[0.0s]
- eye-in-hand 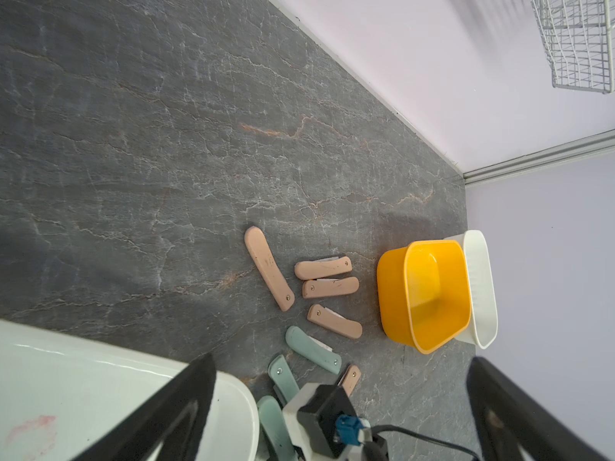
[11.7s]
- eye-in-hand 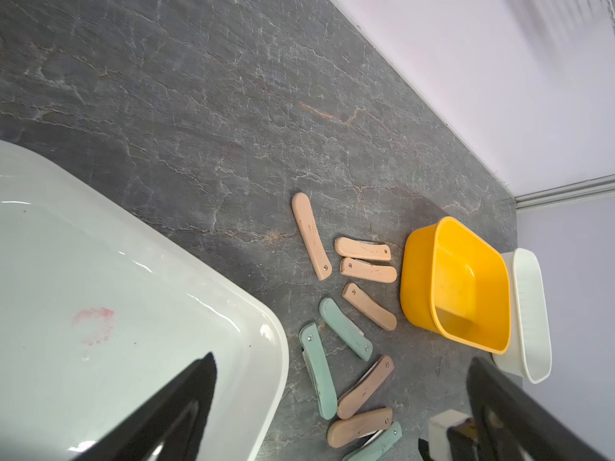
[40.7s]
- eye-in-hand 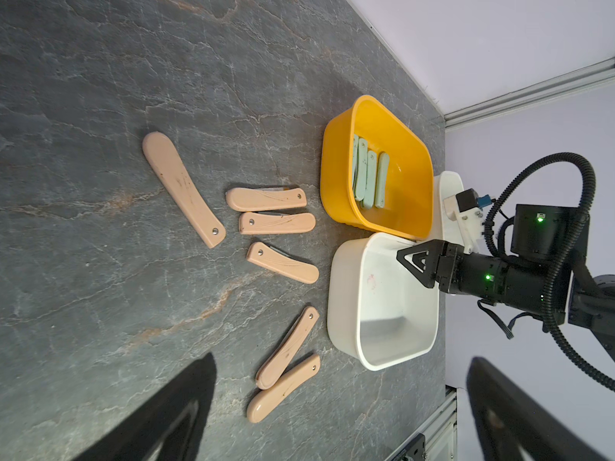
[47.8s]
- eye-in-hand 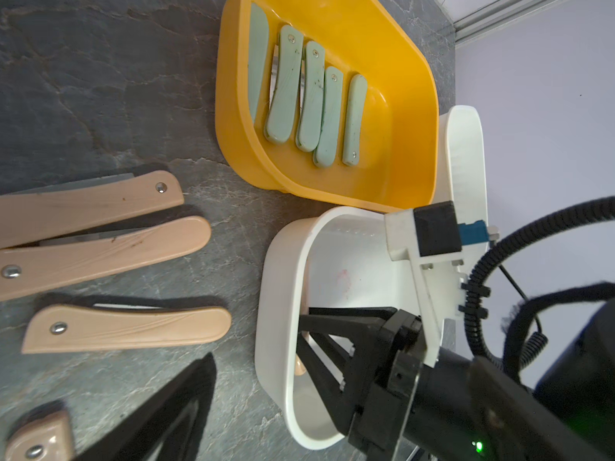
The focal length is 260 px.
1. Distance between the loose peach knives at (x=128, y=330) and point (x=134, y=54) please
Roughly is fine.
6 inches
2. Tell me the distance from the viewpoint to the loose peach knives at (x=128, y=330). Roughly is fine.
6 inches
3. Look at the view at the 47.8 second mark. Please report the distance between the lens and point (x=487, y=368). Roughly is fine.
3 inches
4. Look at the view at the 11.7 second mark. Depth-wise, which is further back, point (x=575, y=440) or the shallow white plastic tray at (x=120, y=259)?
the shallow white plastic tray at (x=120, y=259)
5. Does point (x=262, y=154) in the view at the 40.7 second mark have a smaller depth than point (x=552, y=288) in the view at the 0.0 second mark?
yes
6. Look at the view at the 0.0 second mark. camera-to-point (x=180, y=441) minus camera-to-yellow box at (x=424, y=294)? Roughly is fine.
-17 inches
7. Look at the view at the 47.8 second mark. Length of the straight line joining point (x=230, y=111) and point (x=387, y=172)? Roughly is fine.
9 inches
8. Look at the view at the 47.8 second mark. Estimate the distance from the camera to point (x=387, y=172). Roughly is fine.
13 inches
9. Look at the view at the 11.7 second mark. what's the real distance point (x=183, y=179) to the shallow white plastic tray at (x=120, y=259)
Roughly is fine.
3 inches
